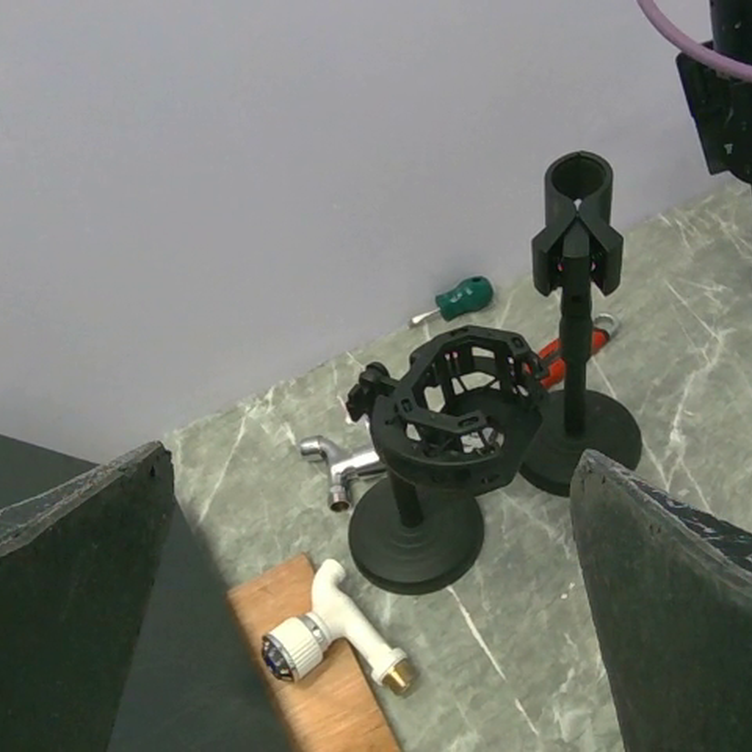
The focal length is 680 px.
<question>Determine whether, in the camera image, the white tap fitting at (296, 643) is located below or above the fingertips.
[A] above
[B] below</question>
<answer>B</answer>
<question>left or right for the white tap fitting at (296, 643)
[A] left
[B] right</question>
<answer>A</answer>
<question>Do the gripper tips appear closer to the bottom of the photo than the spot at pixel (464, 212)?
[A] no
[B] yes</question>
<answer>B</answer>
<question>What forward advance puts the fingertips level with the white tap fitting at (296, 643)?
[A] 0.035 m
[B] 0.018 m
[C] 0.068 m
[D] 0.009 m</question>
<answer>C</answer>
